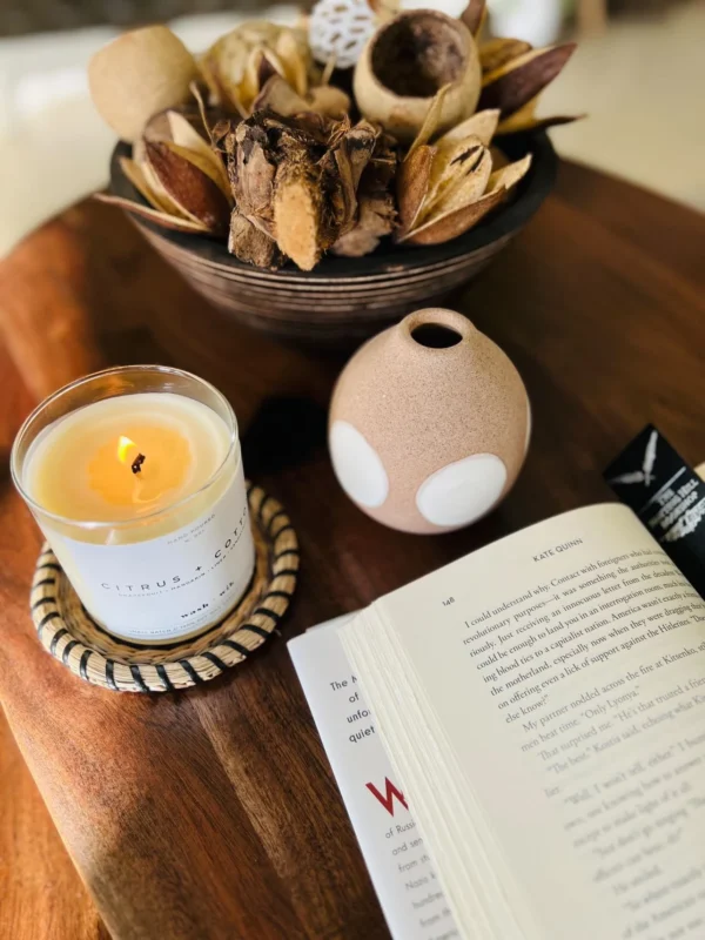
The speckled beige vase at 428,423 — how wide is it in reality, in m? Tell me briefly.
The speckled beige vase at 428,423 measures 0.093 meters across.
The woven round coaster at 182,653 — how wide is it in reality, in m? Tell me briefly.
The woven round coaster at 182,653 measures 0.125 meters across.
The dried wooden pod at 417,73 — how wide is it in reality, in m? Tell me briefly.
The dried wooden pod at 417,73 measures 0.069 meters across.
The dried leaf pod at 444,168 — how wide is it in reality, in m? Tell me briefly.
The dried leaf pod at 444,168 measures 0.042 meters across.
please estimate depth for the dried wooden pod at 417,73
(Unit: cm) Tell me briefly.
The distance from the camera to the dried wooden pod at 417,73 is 59.7 centimeters.
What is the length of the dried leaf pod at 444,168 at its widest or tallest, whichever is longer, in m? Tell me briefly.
Physically, the dried leaf pod at 444,168 is about 0.075 meters in length.
